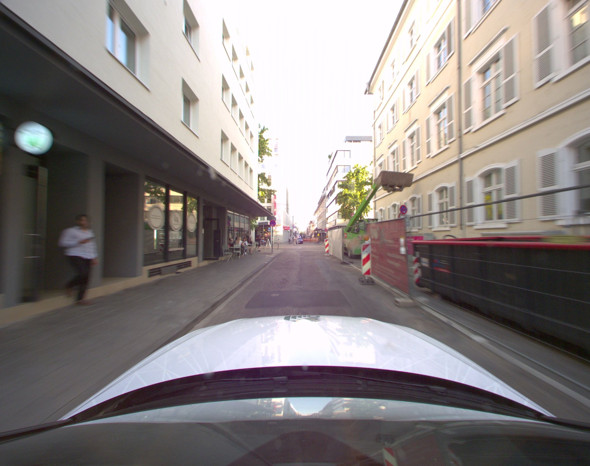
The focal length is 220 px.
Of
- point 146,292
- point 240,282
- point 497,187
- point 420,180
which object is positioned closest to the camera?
point 146,292

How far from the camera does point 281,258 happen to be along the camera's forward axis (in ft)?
49.8

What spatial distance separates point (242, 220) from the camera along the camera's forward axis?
19349 millimetres

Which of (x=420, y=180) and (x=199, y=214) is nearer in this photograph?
(x=199, y=214)

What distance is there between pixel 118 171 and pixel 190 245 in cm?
465

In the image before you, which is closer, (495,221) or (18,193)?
(18,193)

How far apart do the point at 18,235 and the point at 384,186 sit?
45.7ft

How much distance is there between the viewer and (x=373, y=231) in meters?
7.40

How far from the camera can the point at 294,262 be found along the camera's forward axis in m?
12.6

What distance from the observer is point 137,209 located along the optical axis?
6.23 metres

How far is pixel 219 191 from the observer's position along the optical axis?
10.5 meters

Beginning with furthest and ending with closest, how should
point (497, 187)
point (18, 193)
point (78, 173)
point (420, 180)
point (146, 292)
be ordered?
point (420, 180) > point (497, 187) > point (146, 292) > point (78, 173) > point (18, 193)

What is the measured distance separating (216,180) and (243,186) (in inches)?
336

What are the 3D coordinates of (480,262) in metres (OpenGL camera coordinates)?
(3.28, -0.56, -3.99)

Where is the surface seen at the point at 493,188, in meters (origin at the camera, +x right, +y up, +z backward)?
(7.26, 1.57, -8.23)

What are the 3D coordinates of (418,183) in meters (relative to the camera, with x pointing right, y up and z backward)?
(7.15, 2.81, -13.19)

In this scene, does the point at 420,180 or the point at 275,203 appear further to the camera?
the point at 275,203

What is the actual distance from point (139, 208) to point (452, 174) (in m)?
12.5

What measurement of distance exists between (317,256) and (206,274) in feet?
31.8

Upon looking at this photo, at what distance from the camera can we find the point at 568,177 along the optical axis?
5.90 metres

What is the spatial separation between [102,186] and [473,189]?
40.1 ft

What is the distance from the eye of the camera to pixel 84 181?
481 centimetres

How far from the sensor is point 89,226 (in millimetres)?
4590
